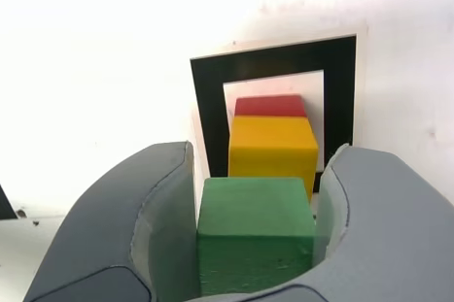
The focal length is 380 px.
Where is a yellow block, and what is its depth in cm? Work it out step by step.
Pixel: (269, 146)
Opposite edges: (230, 151), (316, 159)
Size in pixels = √((316 − 230)² + (159 − 151)²) = 86 px
Real size ≈ 4.2 cm
Distance from the camera = focal length × real size / size in pixels = 380 × 4.2 / 86 = 18.6 cm
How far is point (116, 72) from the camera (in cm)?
24.4
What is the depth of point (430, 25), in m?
0.21
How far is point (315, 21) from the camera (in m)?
0.21
